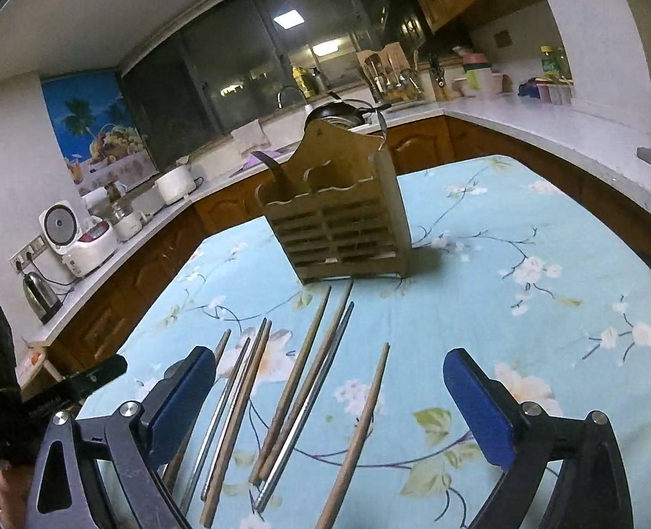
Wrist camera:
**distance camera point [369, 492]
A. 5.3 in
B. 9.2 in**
A

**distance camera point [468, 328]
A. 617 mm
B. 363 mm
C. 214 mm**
C

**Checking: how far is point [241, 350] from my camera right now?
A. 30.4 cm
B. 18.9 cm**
A

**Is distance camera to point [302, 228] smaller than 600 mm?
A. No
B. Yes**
B

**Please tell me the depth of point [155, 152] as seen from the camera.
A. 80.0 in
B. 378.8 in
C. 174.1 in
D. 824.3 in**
A

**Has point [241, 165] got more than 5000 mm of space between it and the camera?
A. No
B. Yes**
A

